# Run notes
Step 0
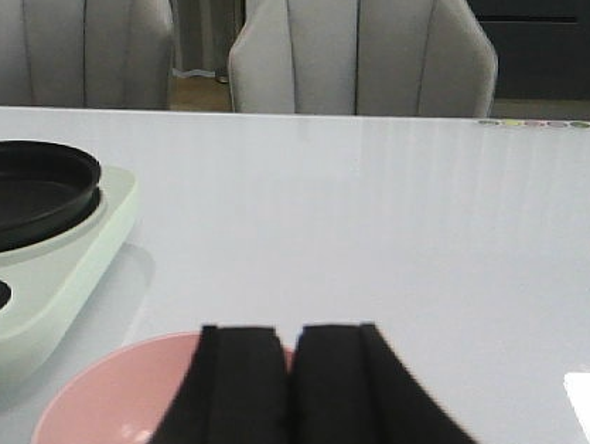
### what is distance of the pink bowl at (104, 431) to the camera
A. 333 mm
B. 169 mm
A

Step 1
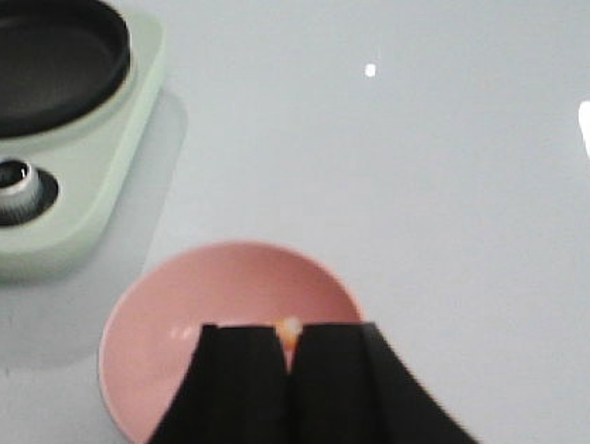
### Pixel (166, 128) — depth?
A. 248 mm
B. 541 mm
B

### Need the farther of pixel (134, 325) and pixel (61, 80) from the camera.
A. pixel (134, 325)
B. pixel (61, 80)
B

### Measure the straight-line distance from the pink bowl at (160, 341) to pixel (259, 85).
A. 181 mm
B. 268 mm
B

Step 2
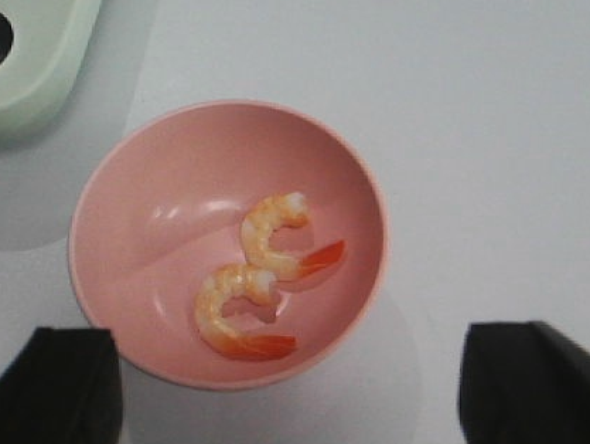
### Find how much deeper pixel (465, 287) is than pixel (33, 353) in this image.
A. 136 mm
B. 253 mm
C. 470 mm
B

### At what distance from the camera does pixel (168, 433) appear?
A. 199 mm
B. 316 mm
B

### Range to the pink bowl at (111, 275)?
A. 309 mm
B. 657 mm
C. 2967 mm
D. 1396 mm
A

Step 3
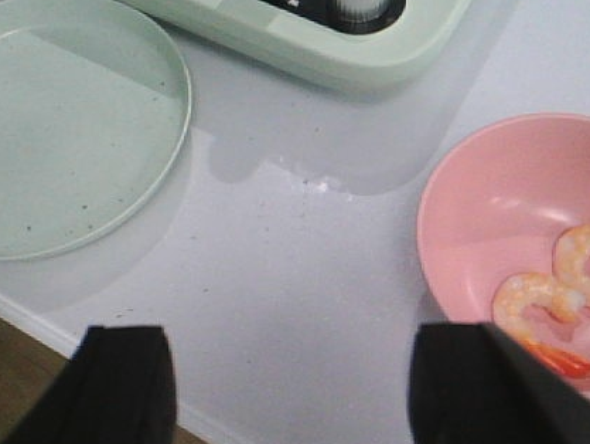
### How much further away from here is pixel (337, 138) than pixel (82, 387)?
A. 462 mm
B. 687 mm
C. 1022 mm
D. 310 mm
D

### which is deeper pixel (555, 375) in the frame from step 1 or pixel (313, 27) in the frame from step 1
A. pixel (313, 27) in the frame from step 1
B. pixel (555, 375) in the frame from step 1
A

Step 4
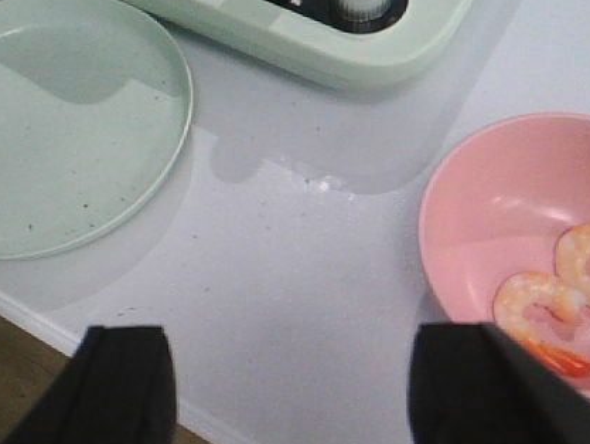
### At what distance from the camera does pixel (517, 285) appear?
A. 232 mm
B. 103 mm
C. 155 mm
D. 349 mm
D

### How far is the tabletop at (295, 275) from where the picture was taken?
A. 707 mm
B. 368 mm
B

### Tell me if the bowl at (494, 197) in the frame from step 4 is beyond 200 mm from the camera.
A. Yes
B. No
A

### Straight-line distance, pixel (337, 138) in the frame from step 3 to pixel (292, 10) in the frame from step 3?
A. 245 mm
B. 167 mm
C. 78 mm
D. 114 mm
C

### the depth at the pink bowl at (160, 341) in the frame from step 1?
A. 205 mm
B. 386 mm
B

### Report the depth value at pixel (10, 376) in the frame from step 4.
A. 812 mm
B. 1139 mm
B

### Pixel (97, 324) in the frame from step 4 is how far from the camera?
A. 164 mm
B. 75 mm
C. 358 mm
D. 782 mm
C

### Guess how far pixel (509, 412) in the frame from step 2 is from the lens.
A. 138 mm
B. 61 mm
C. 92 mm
C

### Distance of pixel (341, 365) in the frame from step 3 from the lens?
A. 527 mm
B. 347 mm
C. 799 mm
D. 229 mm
B

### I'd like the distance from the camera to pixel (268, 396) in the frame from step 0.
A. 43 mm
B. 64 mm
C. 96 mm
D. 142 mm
C

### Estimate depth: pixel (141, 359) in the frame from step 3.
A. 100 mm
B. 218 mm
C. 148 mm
A

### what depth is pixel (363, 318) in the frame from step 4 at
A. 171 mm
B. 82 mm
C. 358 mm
C

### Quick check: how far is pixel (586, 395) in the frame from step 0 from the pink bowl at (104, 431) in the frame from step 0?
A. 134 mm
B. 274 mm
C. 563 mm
B

